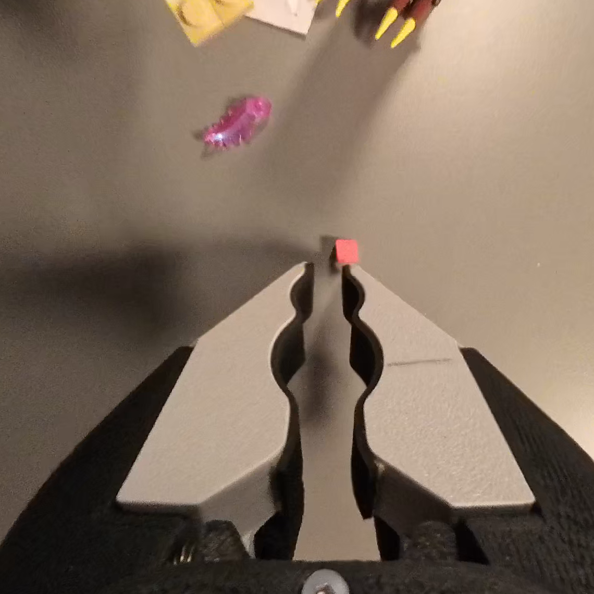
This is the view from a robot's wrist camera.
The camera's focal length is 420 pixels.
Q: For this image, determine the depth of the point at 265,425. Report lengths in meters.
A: 0.077
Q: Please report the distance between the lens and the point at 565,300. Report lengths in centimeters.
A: 15.2
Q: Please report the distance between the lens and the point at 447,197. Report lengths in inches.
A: 6.2
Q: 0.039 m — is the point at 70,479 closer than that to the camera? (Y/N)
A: N
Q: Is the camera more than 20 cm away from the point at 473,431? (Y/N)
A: N
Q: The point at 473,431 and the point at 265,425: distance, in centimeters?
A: 3.8
